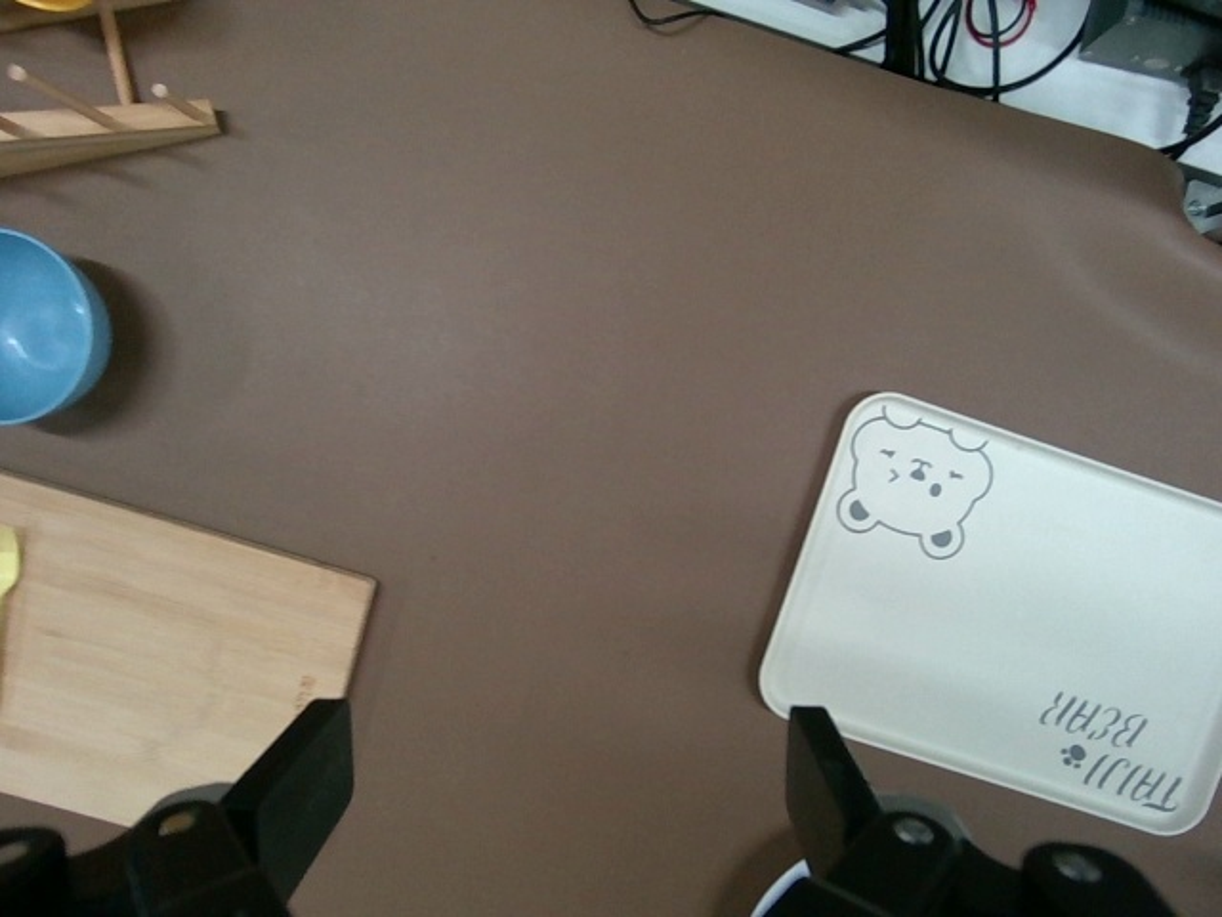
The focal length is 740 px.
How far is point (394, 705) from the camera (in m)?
0.578
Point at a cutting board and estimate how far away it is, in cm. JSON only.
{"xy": [163, 644], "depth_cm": 56.2}
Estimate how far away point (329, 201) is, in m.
0.560
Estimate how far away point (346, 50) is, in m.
0.554
